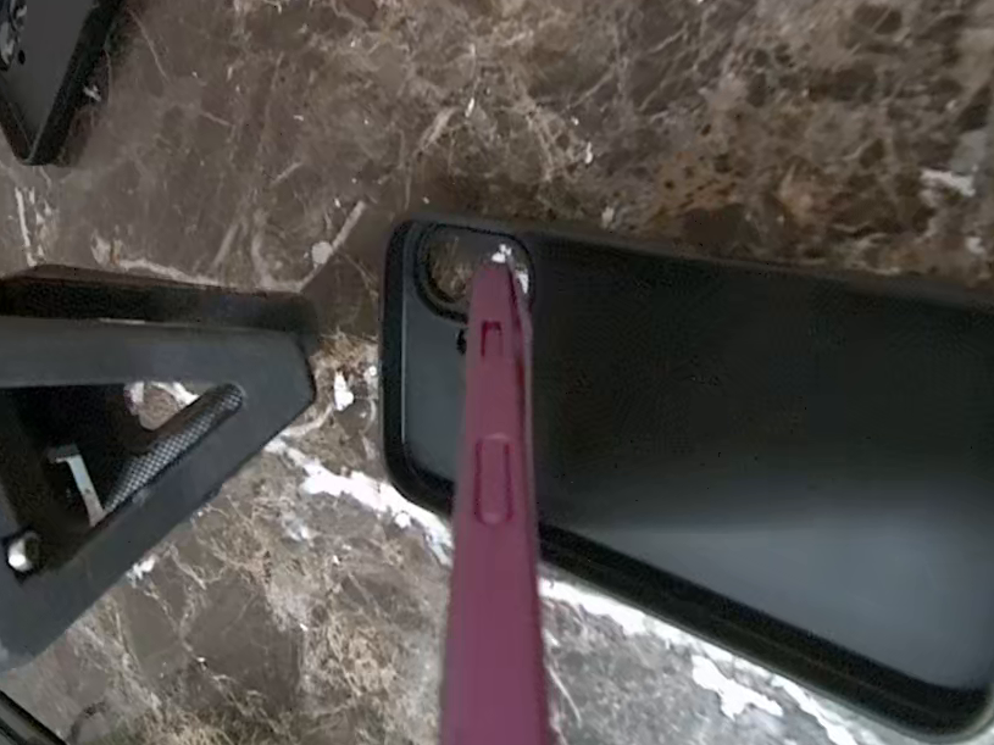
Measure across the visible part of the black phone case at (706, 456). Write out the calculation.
Actual span ≈ 7.5 cm
Edges: (670, 622), (750, 263)
Apparent span = √((750 - 670)² + (622 - 263)²) = 368 px
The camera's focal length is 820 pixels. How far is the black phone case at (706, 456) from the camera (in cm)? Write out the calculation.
Depth = focal length · actual span / apparent span = 820 · 7.5 / 368 = 16.7 cm
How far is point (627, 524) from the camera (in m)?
0.19
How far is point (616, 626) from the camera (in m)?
0.19
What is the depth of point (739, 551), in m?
0.17
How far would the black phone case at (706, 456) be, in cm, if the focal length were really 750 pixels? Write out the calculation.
Depth = focal length · actual span / apparent span = 750 · 7.5 / 368 = 15.3 cm
